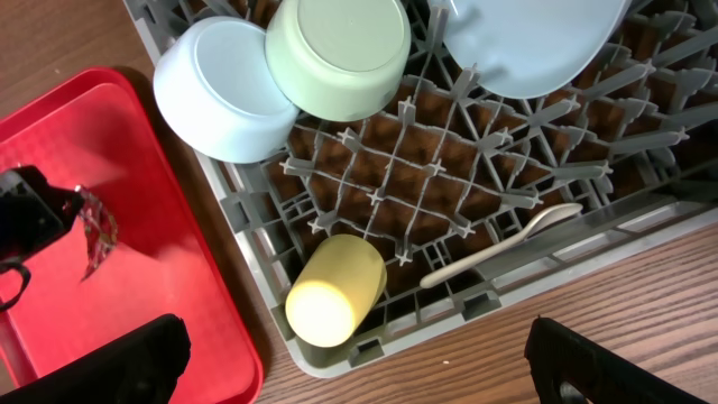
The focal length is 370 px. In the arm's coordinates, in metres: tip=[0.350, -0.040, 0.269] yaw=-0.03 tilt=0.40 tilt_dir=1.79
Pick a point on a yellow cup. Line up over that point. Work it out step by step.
Yellow cup: pixel (338, 287)
Going straight down, the gripper lands at: (385, 226)
Offset right in the picture ≈ -0.031 m
Offset up in the picture ≈ -0.037 m
Picture right, in the arm's axes = (cos(yaw), sin(yaw)) = (cos(-0.03), sin(-0.03)) = (1.000, -0.030)
Picture up, in the arm's axes = (-sin(yaw), cos(yaw)) = (0.030, 1.000)
Move = offset right × picture right + offset up × picture up = -0.031 × (1.000, -0.030) + (-0.037) × (0.030, 1.000) = (-0.032, -0.036) m
New position = tip + move = (0.350, -0.040) + (-0.032, -0.036) = (0.318, -0.076) m
Length of the move = √((-0.032)² + (-0.036)²) = 0.048 m
Lined up before the move (within 0.02 m)? 0.048 ≥ 0.02, so no
